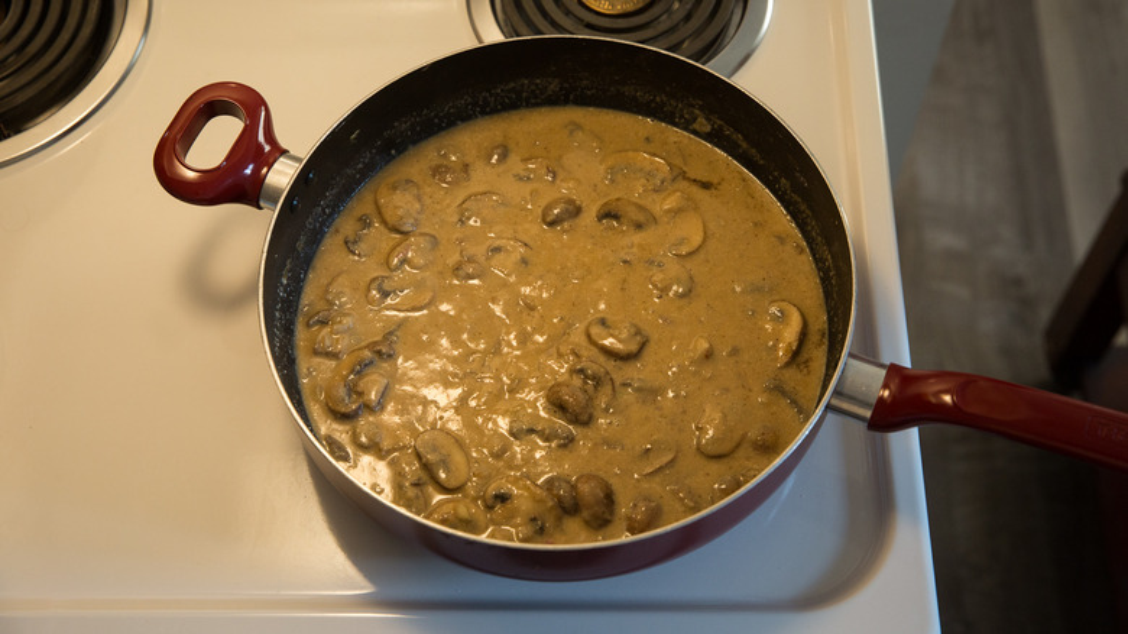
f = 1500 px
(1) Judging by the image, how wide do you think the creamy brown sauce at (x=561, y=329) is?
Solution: Maybe 0.277 m.
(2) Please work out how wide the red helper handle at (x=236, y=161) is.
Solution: Close to 0.067 m.
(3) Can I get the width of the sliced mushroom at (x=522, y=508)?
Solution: About 0.026 m across.
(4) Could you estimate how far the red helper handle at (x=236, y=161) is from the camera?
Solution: It's 0.762 m away.
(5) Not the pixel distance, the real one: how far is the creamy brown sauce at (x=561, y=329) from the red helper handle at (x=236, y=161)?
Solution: They're about 0.188 m apart.
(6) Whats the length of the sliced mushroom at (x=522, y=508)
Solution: Estimated 0.040 m.
